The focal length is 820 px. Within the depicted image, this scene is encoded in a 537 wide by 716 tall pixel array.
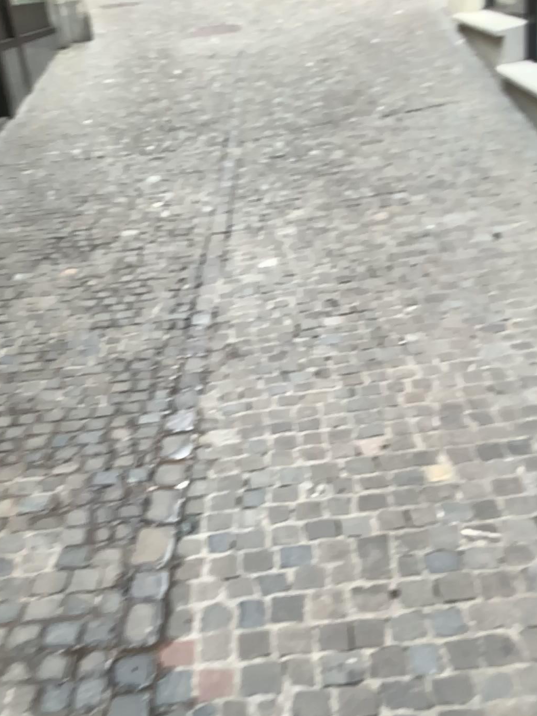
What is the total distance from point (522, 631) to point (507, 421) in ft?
3.20

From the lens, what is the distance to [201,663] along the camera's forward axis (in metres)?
2.04

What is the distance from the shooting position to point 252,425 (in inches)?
121

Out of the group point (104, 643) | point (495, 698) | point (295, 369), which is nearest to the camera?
point (495, 698)

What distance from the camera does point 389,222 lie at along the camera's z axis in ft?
16.2

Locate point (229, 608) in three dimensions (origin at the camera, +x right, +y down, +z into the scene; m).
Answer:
(-0.11, 0.68, 2.20)

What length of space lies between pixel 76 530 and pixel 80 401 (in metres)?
0.90

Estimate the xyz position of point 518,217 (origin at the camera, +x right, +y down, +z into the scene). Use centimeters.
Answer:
(144, -81, 476)

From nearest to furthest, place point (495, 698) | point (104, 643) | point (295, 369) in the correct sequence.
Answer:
point (495, 698) < point (104, 643) < point (295, 369)

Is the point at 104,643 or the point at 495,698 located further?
the point at 104,643

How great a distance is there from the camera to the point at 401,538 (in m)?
2.36

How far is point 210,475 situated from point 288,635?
0.82 metres

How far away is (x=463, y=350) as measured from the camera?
3324 millimetres

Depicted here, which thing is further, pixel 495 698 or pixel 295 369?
pixel 295 369

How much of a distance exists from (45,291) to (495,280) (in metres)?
2.43

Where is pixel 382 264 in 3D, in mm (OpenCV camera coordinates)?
(594, -488, 4320)

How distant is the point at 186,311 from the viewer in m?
4.12

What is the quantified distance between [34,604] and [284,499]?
2.68 ft

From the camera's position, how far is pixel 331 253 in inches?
180

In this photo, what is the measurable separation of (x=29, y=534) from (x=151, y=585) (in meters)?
0.53

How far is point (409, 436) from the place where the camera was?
2831 mm

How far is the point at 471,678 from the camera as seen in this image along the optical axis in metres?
1.87
